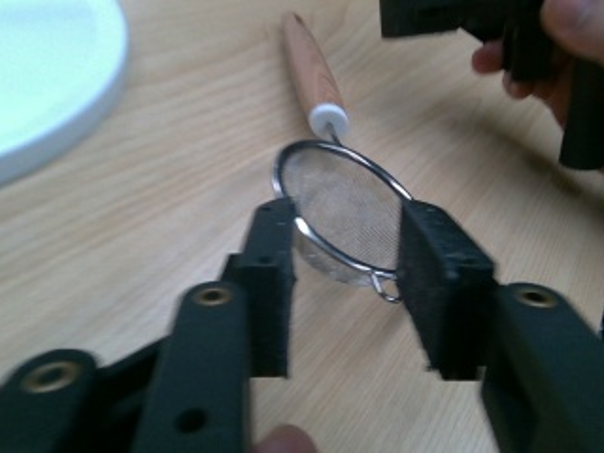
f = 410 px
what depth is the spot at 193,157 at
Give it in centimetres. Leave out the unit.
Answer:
18.2
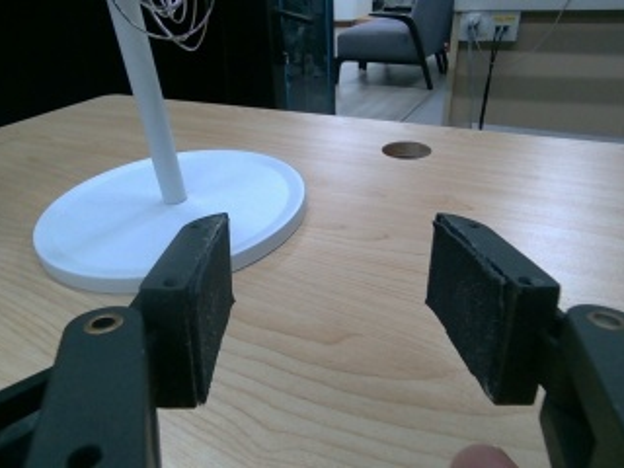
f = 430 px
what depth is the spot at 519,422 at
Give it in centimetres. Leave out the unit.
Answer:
17.6
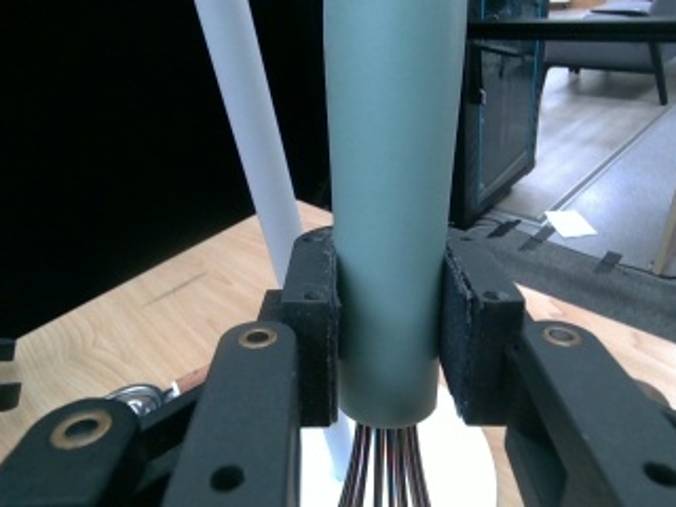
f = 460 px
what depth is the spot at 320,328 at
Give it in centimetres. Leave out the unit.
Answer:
7.6
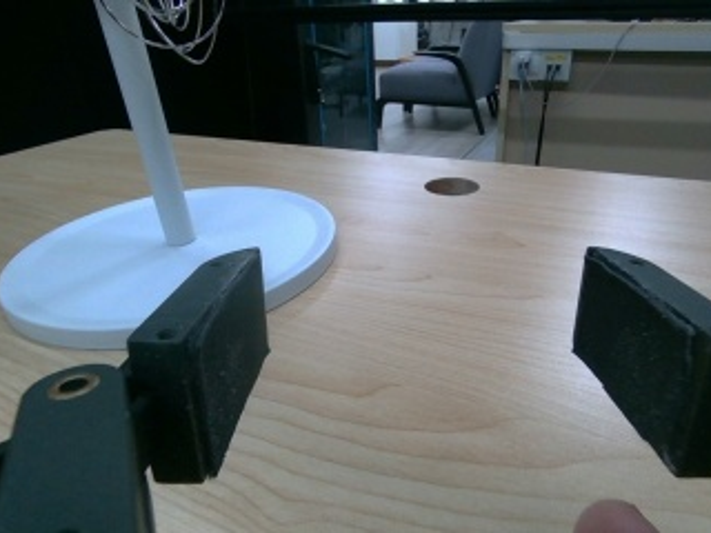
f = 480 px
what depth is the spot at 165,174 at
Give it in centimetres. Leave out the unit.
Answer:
31.1
